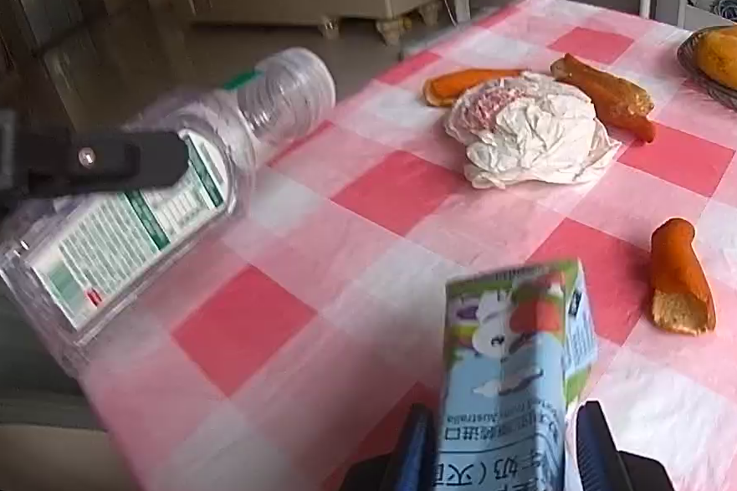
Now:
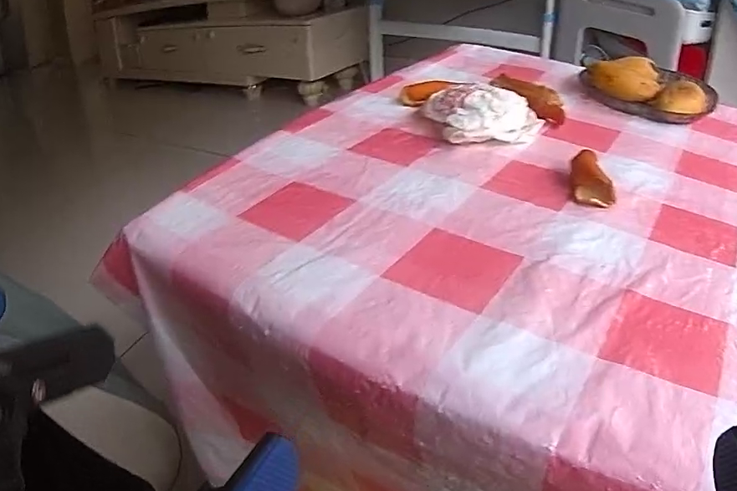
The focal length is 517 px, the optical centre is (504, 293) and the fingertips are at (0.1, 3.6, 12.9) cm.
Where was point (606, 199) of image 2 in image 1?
[698, 322]
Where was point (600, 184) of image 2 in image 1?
[687, 294]
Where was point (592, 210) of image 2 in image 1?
[675, 343]
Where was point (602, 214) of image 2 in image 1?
[690, 352]
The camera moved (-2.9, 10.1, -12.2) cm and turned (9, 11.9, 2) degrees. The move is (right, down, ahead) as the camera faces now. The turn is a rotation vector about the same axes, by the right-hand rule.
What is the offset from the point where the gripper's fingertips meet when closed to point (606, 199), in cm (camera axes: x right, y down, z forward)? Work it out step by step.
Same point in image 1: (698, 322)
Lens distortion: small
Corrected for the turn = (698, 322) rotated by (-9, -11.9, -2) degrees = (587, 397)
Shift in y = 397 − 199 = 198 px
Pixels from centre = 397 − 293 = 104 px
Depth = (focal length × move down − pixels from centre × move ahead) / shift = (517 × 10.1 − 104 × (-12.2)) / 198 = (5221.7 − (-1268.8)) / 198 = 6490.5 / 198 = 32.8 cm
Right of the camera ≈ 6.6 cm
Down from the camera ≈ -6.1 cm
Offset = (right, down, depth) − fingertips = (6.6, -6.1, 32.8) − (0.1, 3.6, 12.9) = (6.5, -9.7, 19.9) cm
Would the fingertips close on that exact spot? no
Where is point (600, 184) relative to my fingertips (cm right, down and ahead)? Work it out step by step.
Same point in image 1: (687, 294)
Lens distortion: small
Corrected for the turn = (687, 294) rotated by (-9, -11.9, -2) degrees = (575, 370)
Shift in y = 370 − 184 = 186 px
Pixels from centre = 370 − 293 = 77 px
Depth = (focal length × move down − pixels from centre × move ahead) / shift = (517 × 10.1 − 77 × (-12.2)) / 186 = (5221.7 − (-939.4)) / 186 = 6161.1 / 186 = 33.1 cm
Right of the camera ≈ 6.3 cm
Down from the camera ≈ -7.2 cm
Offset = (right, down, depth) − fingertips = (6.3, -7.2, 33.1) − (0.1, 3.6, 12.9) = (6.2, -10.8, 20.2) cm
Would the fingertips close on that exact spot? no
